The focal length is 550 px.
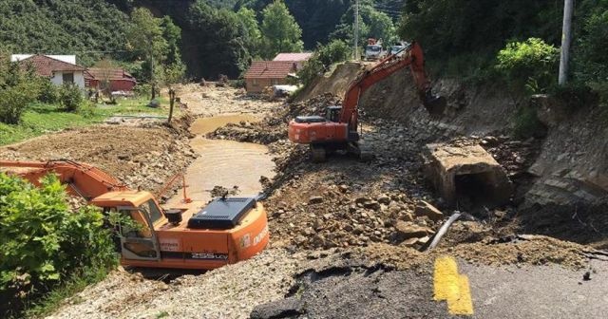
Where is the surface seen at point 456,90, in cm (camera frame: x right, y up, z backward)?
(616, 278, -2236)

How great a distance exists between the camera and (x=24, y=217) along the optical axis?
8.56 meters

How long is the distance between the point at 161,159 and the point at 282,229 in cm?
1137

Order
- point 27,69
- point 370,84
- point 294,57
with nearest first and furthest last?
point 370,84 → point 27,69 → point 294,57

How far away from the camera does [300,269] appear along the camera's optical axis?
8.20 meters

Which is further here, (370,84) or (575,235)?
(370,84)

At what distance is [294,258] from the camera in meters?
9.01

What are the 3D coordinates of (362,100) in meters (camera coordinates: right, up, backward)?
(3.23, 3.29, -30.64)

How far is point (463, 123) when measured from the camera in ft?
66.3

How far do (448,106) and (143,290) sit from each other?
15.6 m

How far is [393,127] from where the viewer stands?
24922mm

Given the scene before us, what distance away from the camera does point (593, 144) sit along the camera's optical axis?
12359 millimetres

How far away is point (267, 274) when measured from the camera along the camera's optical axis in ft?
27.6

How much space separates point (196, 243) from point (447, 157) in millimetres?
7401

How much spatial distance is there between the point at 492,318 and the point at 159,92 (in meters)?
46.8

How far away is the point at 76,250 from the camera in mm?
9258

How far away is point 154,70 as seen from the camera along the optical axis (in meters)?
51.2

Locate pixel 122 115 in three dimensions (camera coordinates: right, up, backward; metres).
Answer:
(-11.05, 2.68, -33.62)

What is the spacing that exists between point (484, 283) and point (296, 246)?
4891 millimetres

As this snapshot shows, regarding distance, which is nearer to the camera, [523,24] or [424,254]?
[424,254]

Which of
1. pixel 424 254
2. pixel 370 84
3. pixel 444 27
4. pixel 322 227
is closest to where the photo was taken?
pixel 424 254

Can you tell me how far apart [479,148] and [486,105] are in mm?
5477
